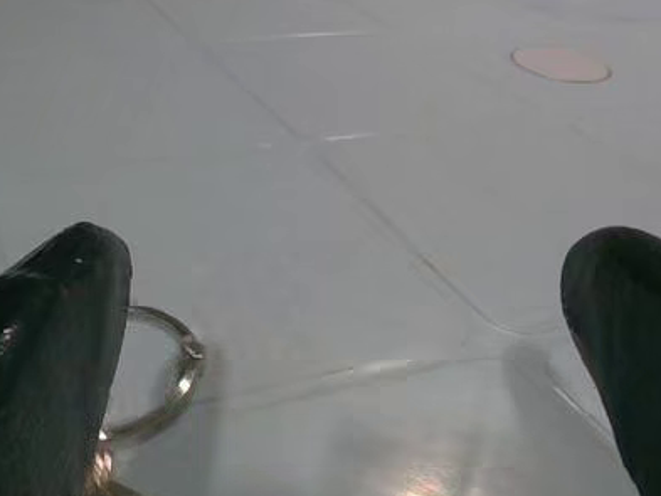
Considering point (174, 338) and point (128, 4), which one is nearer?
point (174, 338)

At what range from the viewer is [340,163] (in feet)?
0.790

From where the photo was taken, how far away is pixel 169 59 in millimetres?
307

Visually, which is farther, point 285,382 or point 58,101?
point 58,101

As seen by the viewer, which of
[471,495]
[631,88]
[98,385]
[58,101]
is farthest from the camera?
[631,88]

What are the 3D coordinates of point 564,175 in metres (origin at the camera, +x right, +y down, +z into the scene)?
(0.083, -0.026, 0.249)

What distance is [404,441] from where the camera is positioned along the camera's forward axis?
14.6 cm

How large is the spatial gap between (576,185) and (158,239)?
0.476 feet

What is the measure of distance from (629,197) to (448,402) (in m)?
0.126

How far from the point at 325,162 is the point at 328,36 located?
0.137 metres

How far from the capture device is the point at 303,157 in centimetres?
24.3

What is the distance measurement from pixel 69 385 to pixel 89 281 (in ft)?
0.043

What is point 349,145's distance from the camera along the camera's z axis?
0.254 m

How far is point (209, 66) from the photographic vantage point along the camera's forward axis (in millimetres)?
303

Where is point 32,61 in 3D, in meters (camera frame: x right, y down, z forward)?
(-0.130, -0.082, 0.291)

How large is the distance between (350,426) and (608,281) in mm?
72

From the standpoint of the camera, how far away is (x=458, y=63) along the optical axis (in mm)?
336

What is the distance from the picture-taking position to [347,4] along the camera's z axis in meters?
0.401

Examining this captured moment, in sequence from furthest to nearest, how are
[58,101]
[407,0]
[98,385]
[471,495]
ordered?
1. [407,0]
2. [58,101]
3. [471,495]
4. [98,385]

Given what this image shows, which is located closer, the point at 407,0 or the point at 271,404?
the point at 271,404

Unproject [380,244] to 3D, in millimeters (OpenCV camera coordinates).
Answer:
(15, -1, 204)

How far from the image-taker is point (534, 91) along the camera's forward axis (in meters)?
0.313

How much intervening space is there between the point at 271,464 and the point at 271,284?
56 millimetres
